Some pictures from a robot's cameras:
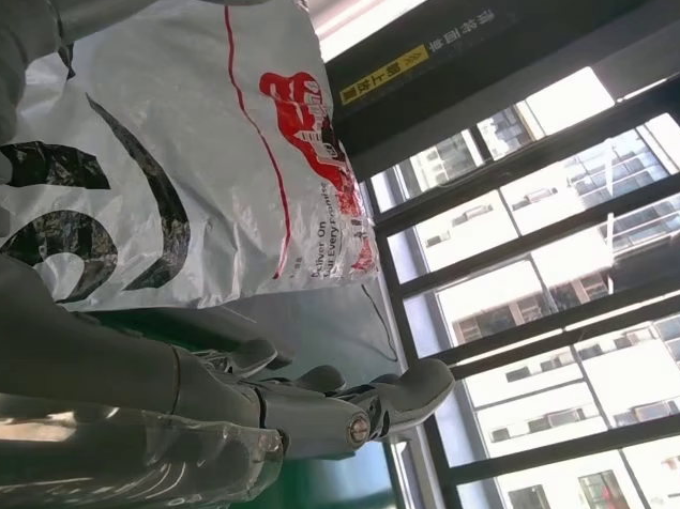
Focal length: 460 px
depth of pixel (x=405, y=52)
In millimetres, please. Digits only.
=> 420
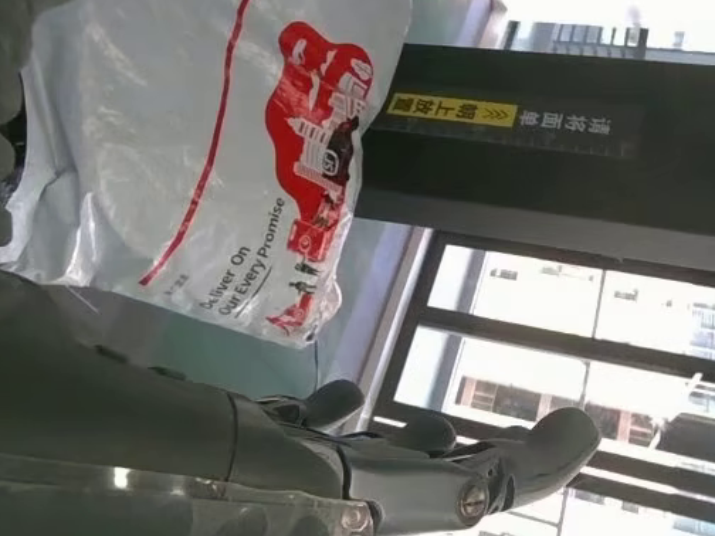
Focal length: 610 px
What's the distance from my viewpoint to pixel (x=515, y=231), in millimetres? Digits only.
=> 365
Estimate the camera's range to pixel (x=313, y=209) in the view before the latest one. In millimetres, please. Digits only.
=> 351
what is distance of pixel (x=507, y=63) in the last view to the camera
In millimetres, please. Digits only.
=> 407
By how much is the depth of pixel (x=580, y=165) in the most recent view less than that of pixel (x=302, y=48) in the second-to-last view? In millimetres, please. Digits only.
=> 68
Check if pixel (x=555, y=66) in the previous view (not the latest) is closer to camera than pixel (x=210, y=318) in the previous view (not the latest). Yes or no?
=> No.
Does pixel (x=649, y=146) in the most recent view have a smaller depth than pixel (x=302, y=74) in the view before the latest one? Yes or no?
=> Yes.
